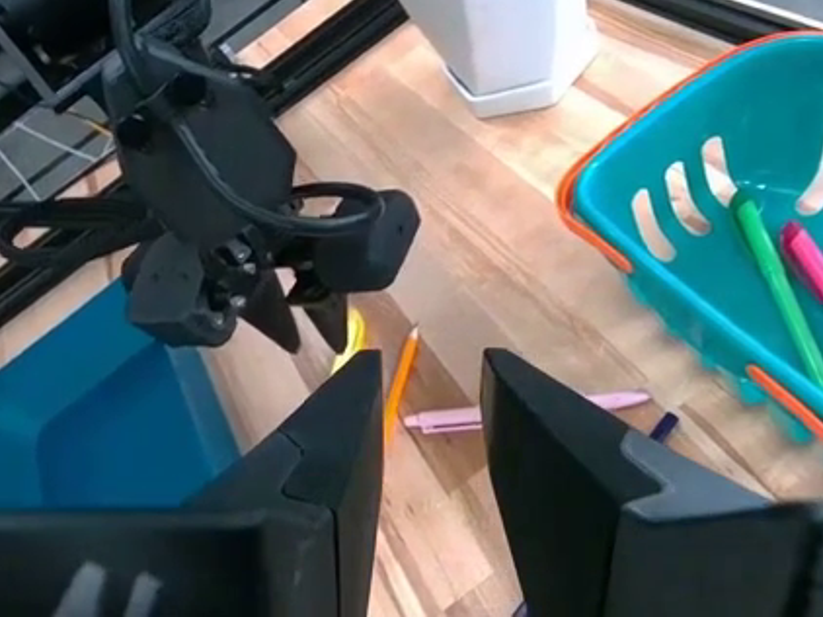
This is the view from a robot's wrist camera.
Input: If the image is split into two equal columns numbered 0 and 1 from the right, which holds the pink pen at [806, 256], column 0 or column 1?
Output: column 0
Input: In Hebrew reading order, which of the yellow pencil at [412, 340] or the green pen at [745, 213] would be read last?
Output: the yellow pencil
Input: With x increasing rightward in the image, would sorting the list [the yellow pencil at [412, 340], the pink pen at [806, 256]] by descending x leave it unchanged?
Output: no
